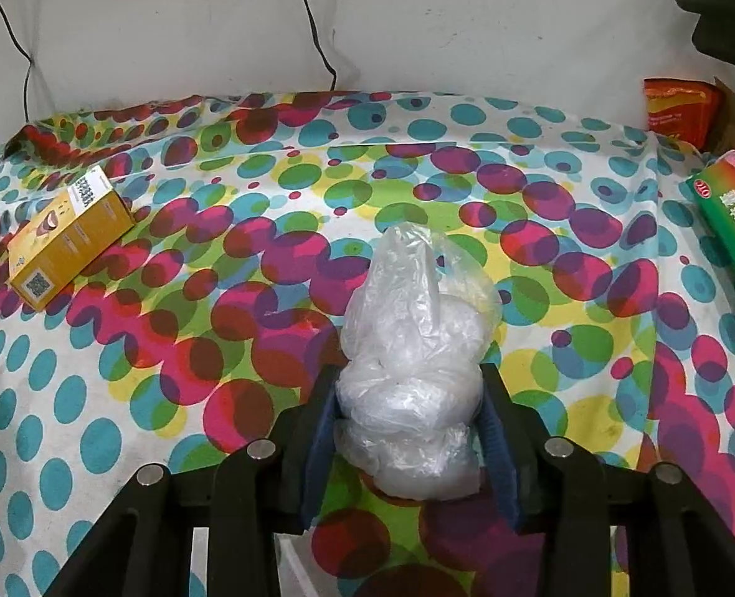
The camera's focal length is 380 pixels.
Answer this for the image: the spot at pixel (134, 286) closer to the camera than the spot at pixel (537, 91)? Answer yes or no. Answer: yes
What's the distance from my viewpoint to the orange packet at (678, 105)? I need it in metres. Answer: 0.190
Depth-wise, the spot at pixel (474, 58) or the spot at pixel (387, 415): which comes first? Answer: spot at pixel (387, 415)
